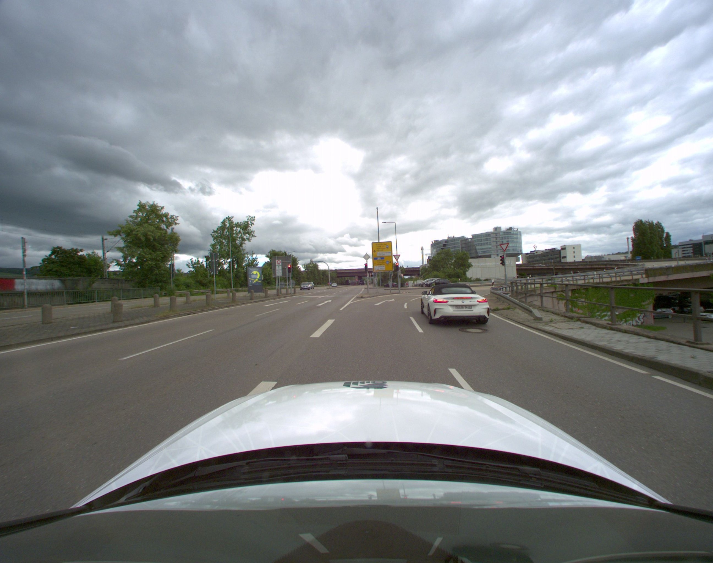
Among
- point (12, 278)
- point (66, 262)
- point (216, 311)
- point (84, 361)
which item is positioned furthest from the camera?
point (66, 262)

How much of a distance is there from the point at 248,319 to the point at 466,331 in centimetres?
795

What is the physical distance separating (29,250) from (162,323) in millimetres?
14889

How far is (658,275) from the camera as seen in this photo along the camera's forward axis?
3255 cm

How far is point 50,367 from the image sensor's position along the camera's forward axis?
485cm

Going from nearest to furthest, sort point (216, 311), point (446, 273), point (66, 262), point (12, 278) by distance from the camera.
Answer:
point (216, 311) → point (12, 278) → point (66, 262) → point (446, 273)

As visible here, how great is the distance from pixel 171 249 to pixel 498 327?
35032 mm

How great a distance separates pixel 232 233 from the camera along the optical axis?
1798 inches

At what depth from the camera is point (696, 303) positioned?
5.00 m

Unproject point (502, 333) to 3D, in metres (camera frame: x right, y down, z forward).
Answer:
(3.79, 1.42, 7.14)

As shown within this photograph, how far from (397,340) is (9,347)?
9163mm

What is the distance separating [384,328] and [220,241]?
147 ft

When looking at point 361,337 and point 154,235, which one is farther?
point 154,235

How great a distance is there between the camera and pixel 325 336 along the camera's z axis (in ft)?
23.4

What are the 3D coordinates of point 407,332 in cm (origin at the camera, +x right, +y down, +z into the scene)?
(132, 147, 760)

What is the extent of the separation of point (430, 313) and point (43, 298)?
34.5m

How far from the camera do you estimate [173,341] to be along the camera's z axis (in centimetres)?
692

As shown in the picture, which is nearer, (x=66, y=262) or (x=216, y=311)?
(x=216, y=311)

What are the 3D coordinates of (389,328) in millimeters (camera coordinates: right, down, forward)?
(860, 1469, 8095)

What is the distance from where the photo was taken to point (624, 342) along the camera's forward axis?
551 cm

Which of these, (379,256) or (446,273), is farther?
(446,273)

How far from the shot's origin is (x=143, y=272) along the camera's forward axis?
28318 millimetres

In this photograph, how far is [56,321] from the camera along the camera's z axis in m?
10.3
